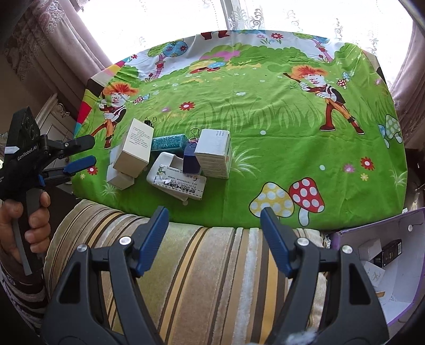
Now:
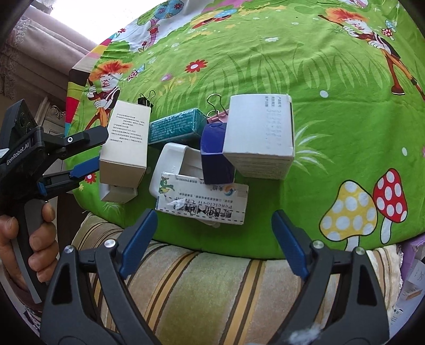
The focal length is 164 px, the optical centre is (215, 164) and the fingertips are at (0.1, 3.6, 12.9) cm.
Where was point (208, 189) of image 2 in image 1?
[184, 176]
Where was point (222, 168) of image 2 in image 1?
[194, 165]
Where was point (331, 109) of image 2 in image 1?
[265, 141]
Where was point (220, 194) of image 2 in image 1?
[190, 179]
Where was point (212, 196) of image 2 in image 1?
[185, 180]
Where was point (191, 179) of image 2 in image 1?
[175, 170]
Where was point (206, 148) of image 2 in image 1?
[187, 153]
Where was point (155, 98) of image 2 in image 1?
[156, 123]
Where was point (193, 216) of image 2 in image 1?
[173, 190]
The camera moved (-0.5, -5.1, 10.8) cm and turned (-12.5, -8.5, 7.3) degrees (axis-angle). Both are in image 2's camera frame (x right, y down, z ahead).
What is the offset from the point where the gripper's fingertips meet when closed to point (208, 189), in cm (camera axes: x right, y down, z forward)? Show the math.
Match in image 1: (184, 176)
Lens distortion: small
Without the rotation = (184, 176) rotated by (12.5, 8.5, -7.3) degrees = (208, 142)
Parallax in y = 142 - 189 = -47 px
Pixels from centre = 142 - 164 = -22 px
Depth = (focal length × move down - pixels from centre × move ahead) / parallax = (164 × (-5.1) - (-22) × 10.8) / (-47) = (-836.4 - (-237.6)) / (-47) = -598.8 / (-47) = 12.7 cm
Right of the camera = (x - centre x) × depth / focal length = (208 - 215) × 12.7 / 164 = -0.5 cm
Down from the camera = (y - centre y) × depth / focal length = (189 - 164) × 12.7 / 164 = 1.9 cm
Offset = (right, down, depth) - fingertips = (-0.5, 1.9, 12.7) - (0.1, 3.6, 12.9) = (-0.6, -1.7, -0.2) cm
Between the fingers? maybe
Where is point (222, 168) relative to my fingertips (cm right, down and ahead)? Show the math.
Match in image 1: (194, 165)
Lens distortion: small
Without the rotation = (194, 165) rotated by (12.5, 8.5, -7.3) degrees = (216, 130)
Parallax in y = 130 - 168 = -38 px
Pixels from centre = 130 - 164 = -34 px
Depth = (focal length × move down - pixels from centre × move ahead) / parallax = (164 × (-5.1) - (-34) × 10.8) / (-38) = (-836.4 - (-367.2)) / (-38) = -469.2 / (-38) = 12.3 cm
Right of the camera = (x - centre x) × depth / focal length = (222 - 215) × 12.3 / 164 = 0.5 cm
Down from the camera = (y - centre y) × depth / focal length = (168 - 164) × 12.3 / 164 = 0.3 cm
Offset = (right, down, depth) - fingertips = (0.5, 0.3, 12.3) - (0.1, 3.6, 12.9) = (0.4, -3.3, -0.6) cm
Between the fingers? no
